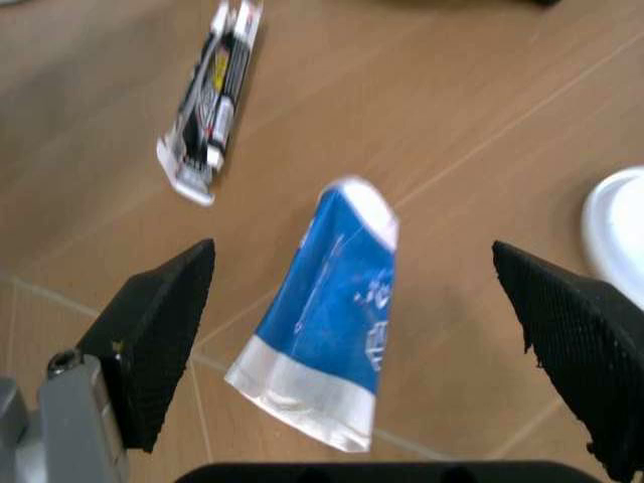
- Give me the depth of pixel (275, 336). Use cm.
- 17.8 centimetres
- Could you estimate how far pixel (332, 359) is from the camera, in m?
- 0.191 metres
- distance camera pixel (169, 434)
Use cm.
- 22.6 centimetres
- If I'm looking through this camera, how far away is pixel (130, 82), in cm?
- 40.2 centimetres
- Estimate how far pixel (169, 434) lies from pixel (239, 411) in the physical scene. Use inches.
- 2.0 inches
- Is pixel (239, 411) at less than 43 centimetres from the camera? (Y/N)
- Y
